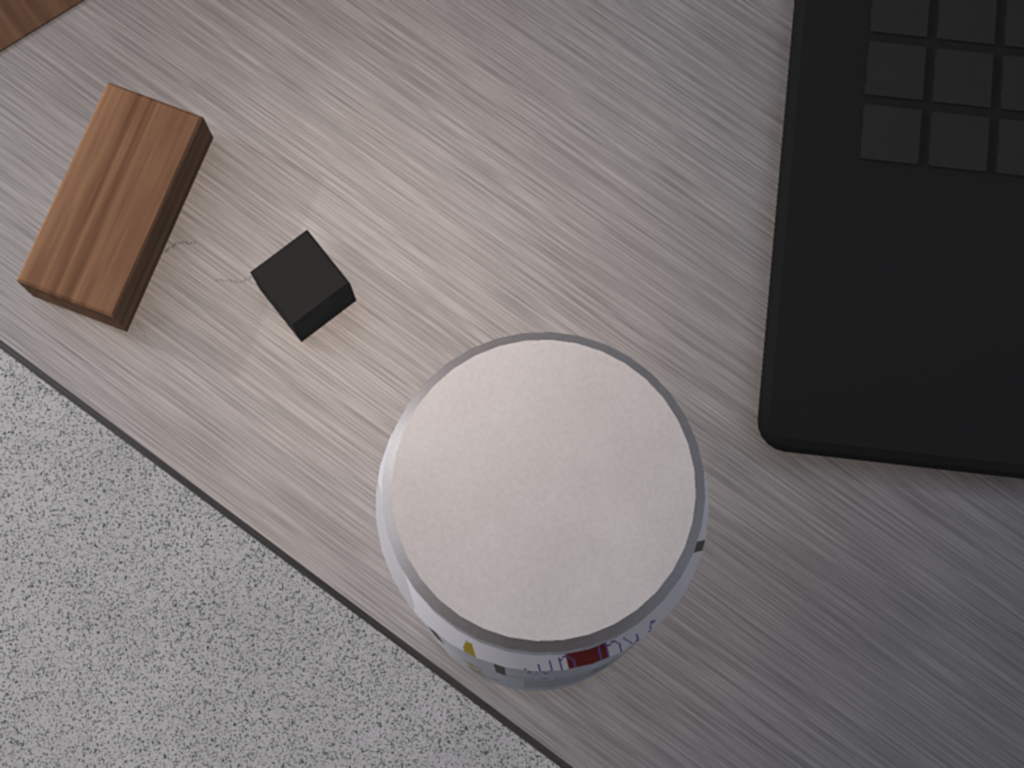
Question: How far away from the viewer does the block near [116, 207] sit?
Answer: Roughly 467 mm

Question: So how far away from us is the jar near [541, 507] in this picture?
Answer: Roughly 314 mm

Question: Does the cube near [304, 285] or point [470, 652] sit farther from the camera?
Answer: The cube near [304, 285]

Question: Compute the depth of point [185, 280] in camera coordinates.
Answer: Roughly 481 mm

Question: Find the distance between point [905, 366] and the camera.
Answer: Roughly 463 mm

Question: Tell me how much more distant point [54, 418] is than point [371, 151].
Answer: Roughly 726 mm

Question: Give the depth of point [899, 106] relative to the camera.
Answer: Roughly 479 mm

